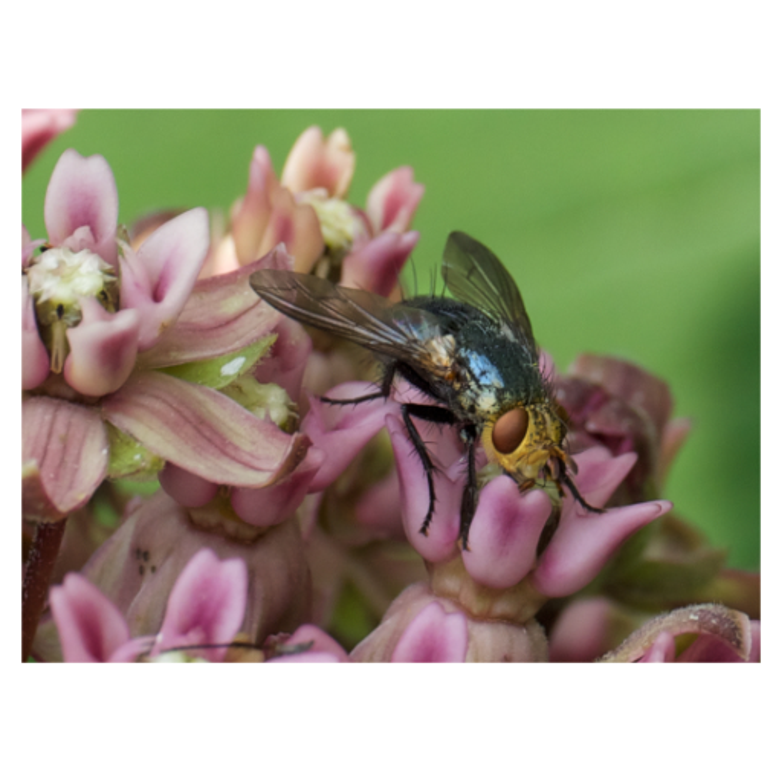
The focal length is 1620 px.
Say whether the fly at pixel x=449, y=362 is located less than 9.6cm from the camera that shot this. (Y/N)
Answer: Y
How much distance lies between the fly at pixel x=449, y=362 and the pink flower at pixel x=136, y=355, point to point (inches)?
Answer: Straight line: 0.4in.
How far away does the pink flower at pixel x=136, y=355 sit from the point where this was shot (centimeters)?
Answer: The pink flower at pixel x=136, y=355 sits about 4.6cm away.
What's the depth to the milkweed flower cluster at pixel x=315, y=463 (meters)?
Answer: 0.046m, roughly.
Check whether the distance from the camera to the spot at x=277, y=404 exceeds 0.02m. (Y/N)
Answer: Y
